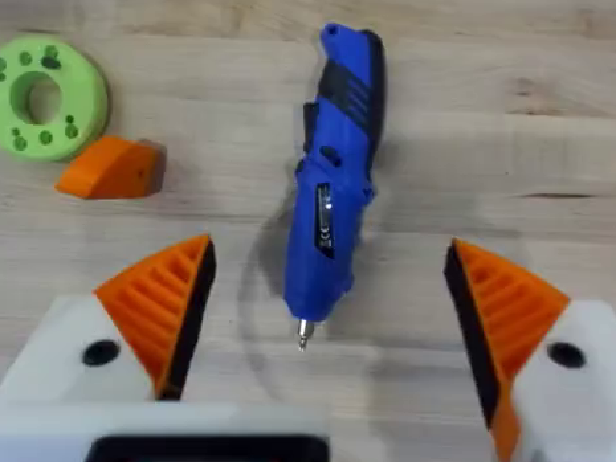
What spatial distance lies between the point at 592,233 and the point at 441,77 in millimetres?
162

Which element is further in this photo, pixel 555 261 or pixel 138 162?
pixel 555 261

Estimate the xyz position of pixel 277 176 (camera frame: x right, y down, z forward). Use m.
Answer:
(-0.023, -0.041, 0.364)

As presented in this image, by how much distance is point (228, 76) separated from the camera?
14.20 inches

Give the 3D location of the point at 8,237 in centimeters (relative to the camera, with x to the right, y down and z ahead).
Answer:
(-23.1, 0.5, 37.9)

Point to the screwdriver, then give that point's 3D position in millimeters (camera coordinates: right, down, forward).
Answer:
(334, 191), at (18, -27, 322)

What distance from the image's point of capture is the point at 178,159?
367mm

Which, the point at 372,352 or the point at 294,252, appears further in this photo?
the point at 372,352

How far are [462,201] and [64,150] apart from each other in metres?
0.293

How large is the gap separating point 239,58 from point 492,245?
23.5 centimetres

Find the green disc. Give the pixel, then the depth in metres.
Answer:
[43,95], 0.368 metres

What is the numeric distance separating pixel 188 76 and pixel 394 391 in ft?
0.936

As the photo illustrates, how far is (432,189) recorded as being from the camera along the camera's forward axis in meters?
0.359

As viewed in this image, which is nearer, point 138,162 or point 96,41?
point 138,162

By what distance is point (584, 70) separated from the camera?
34.7 cm

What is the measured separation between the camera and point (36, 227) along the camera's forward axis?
1.237 feet

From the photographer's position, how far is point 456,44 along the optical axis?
0.350m

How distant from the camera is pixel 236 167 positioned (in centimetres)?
36.6

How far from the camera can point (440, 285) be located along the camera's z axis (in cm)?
36.4
